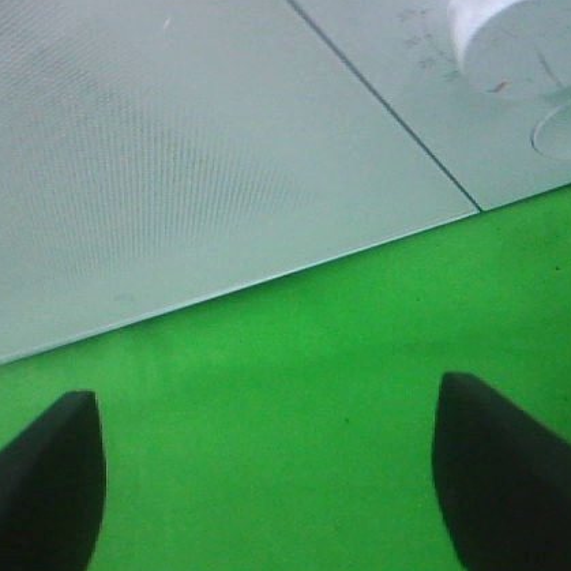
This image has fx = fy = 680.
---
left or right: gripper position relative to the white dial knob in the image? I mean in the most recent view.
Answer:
Left.
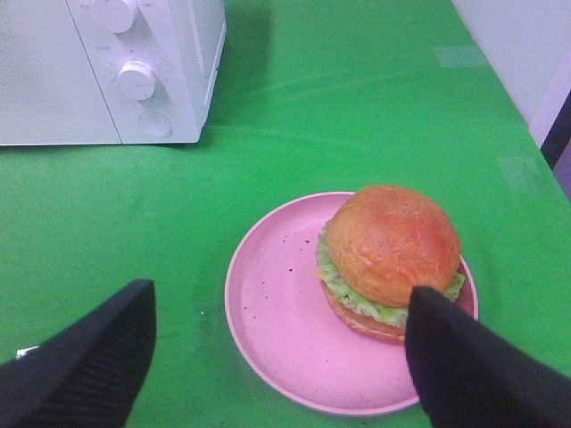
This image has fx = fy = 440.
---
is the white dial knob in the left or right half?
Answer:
Left.
